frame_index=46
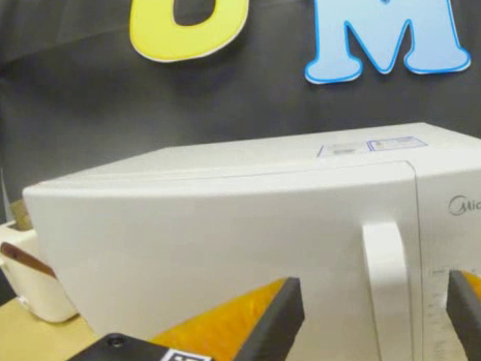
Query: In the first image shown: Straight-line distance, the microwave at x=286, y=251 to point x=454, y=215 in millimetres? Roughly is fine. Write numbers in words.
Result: one hundred sixteen millimetres
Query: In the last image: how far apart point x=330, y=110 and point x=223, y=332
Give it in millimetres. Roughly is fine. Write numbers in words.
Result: six hundred eleven millimetres
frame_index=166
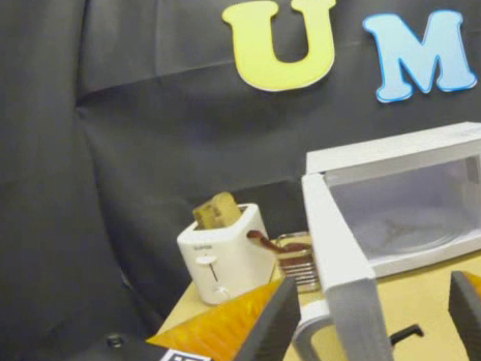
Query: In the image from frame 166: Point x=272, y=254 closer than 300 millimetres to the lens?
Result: no
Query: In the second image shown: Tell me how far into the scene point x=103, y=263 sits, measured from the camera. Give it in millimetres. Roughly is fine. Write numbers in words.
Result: nine hundred sixteen millimetres
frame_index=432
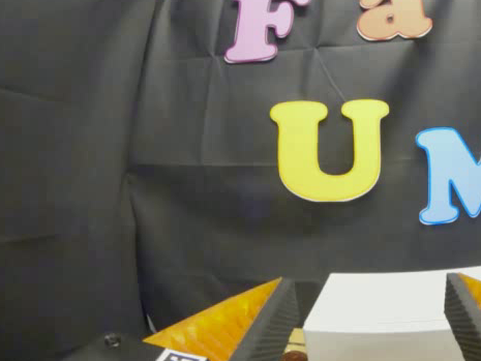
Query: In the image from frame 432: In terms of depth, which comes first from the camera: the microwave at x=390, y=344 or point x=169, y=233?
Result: the microwave at x=390, y=344
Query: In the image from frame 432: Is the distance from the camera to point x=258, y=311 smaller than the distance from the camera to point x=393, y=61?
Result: yes
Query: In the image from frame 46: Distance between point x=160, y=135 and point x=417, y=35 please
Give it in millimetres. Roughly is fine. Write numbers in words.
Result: six hundred twenty millimetres
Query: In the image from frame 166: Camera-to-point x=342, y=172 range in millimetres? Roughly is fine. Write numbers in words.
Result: five hundred twenty-four millimetres
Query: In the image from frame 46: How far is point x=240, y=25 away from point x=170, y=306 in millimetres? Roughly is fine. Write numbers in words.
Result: six hundred thirty millimetres
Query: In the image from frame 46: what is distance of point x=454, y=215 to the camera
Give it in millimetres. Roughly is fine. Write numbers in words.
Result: one hundred eighty-one millimetres
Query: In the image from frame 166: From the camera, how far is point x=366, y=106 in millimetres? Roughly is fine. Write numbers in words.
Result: nine hundred twenty-three millimetres
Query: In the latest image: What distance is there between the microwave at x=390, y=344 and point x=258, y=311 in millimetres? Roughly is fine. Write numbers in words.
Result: four hundred seventy-two millimetres
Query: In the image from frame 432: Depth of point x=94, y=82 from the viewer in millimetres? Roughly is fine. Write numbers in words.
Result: nine hundred fifty-three millimetres
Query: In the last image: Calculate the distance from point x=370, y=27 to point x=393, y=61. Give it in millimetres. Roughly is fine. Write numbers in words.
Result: one hundred sixty-seven millimetres
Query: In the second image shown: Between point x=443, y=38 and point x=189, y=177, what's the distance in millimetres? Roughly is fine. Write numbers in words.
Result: nine hundred seventy millimetres
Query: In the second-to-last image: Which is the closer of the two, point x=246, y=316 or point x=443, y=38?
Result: point x=246, y=316
